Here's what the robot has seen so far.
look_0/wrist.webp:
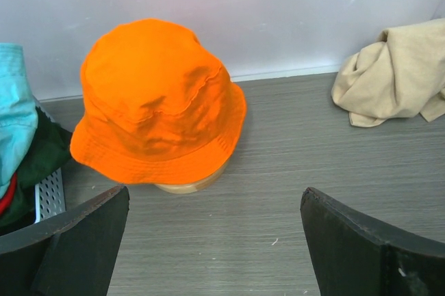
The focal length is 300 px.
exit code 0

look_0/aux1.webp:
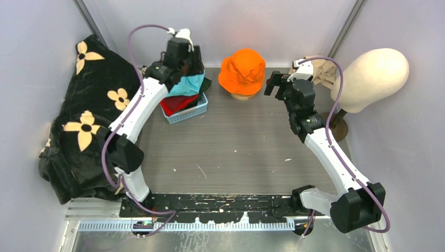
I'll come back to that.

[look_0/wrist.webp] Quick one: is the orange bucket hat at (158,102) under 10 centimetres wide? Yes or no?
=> No
